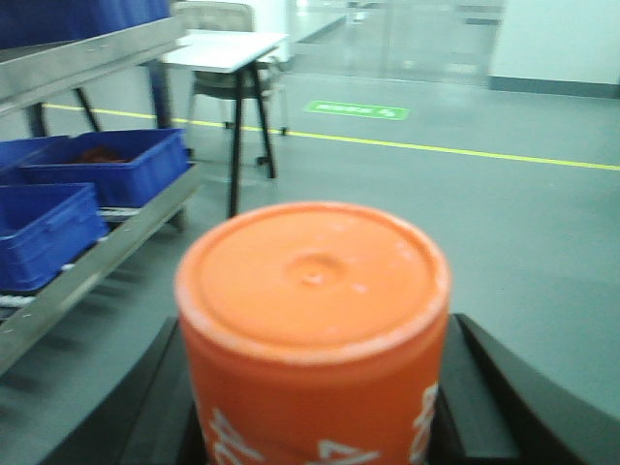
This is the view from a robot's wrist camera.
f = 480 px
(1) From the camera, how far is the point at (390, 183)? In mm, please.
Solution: 2737mm
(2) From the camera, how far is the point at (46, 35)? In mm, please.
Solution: 1331mm
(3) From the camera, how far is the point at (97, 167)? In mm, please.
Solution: 1591mm
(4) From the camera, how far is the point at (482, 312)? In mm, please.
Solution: 1729mm
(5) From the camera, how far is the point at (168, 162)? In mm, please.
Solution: 1854mm
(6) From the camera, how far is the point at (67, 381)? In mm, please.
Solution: 1395mm
